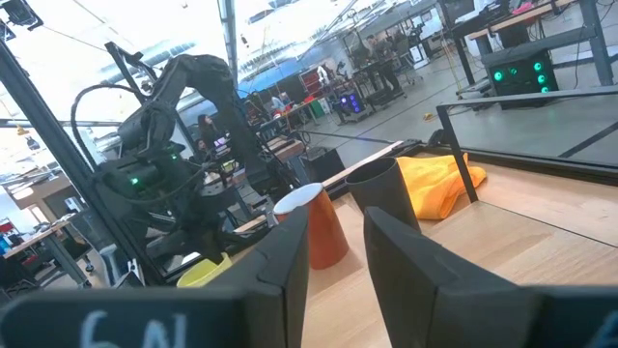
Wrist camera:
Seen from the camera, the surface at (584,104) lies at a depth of 2.47 metres.
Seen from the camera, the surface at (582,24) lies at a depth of 2.54 metres.
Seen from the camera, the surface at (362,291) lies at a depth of 0.35 metres.
